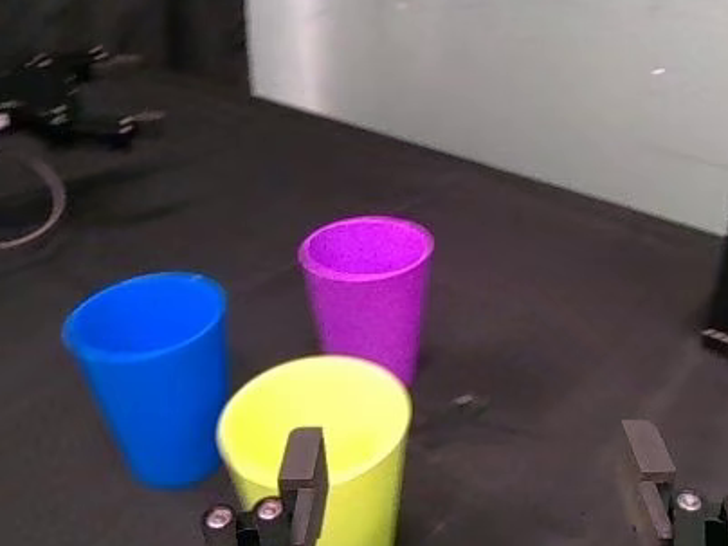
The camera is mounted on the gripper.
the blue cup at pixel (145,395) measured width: 5.5 cm
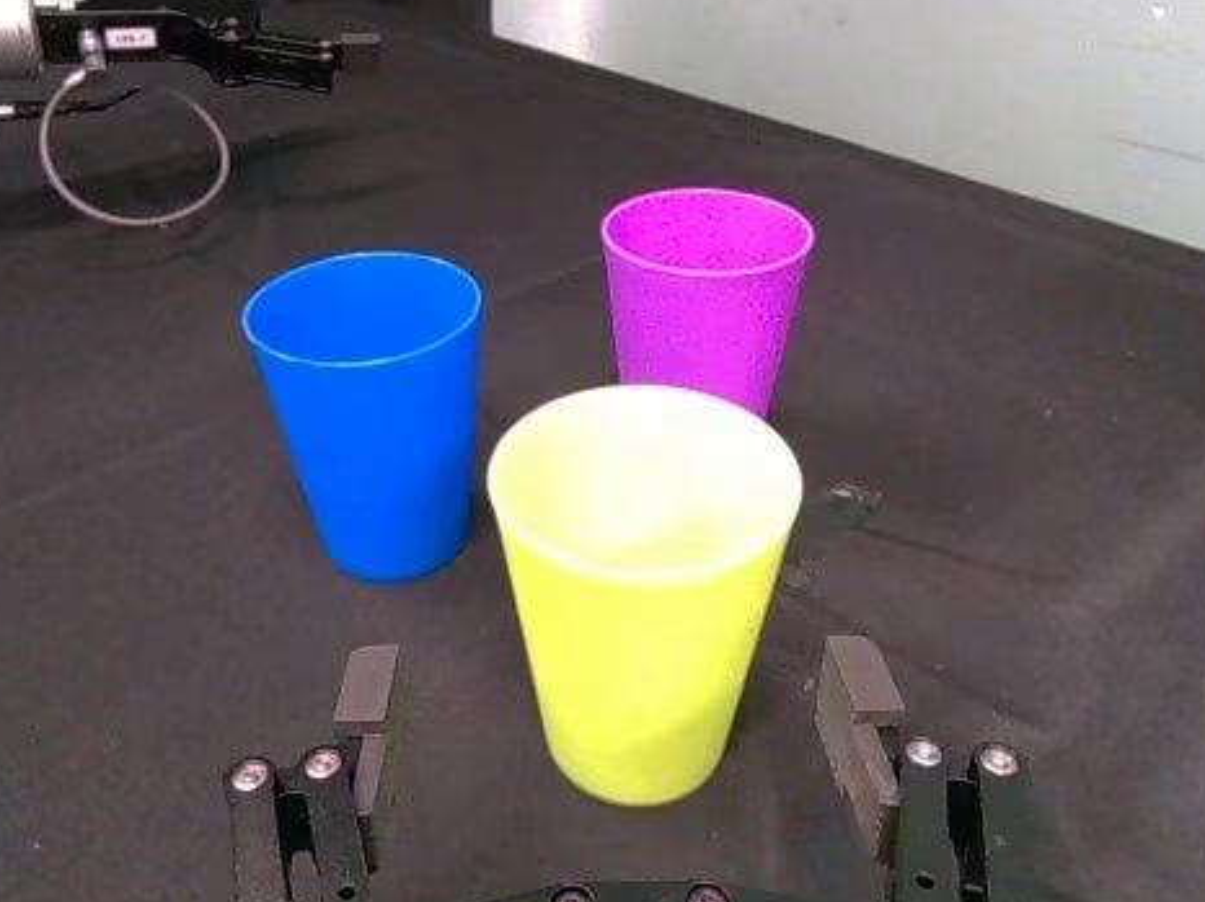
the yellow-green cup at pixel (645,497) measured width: 5.3 cm
